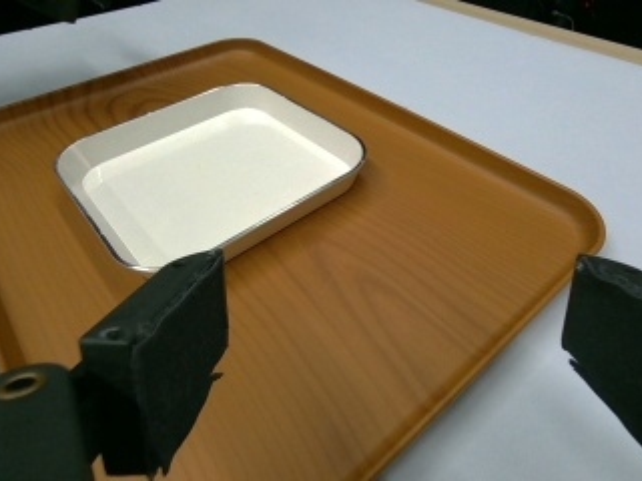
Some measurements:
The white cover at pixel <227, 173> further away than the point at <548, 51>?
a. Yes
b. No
b
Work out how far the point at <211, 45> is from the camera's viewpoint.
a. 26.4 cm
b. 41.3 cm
b
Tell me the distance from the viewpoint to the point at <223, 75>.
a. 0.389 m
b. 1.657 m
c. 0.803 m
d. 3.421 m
a
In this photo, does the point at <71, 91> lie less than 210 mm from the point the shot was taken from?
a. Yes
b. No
b
